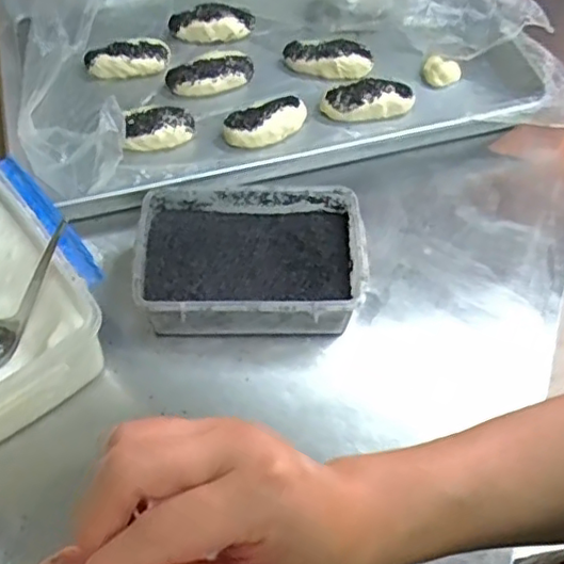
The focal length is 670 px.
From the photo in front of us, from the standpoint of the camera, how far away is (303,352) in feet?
2.140

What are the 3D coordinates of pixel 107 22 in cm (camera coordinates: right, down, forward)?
(-24.6, -36.4, 94.5)

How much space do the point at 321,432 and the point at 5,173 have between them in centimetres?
40.3

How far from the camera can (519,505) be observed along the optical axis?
30.5cm

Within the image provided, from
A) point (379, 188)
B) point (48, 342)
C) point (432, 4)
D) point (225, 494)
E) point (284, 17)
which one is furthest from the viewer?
point (284, 17)

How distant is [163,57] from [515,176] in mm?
459

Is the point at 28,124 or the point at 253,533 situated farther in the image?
the point at 28,124

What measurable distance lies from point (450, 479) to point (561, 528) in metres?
0.062

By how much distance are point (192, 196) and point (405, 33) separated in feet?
1.254

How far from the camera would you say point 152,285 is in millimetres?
614

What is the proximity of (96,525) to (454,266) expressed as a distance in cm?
53.9

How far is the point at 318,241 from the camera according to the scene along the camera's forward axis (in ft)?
2.199

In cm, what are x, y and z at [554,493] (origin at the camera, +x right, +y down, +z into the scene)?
(12.7, 9.8, 31.2)

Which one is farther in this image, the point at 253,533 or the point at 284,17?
the point at 284,17

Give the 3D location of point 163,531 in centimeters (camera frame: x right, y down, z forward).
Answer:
(-3.9, 8.3, 21.7)

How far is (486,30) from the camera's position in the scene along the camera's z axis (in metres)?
0.837

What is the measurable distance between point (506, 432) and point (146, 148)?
57.3cm

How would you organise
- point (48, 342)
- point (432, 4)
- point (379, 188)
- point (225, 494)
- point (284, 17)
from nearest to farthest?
point (225, 494)
point (48, 342)
point (379, 188)
point (432, 4)
point (284, 17)

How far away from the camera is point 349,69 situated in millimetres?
858

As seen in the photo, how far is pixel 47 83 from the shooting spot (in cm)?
85.0

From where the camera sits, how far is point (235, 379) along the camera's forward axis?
0.620 metres

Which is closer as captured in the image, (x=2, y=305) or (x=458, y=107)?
(x=2, y=305)

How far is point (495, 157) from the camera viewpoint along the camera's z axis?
30.76 inches
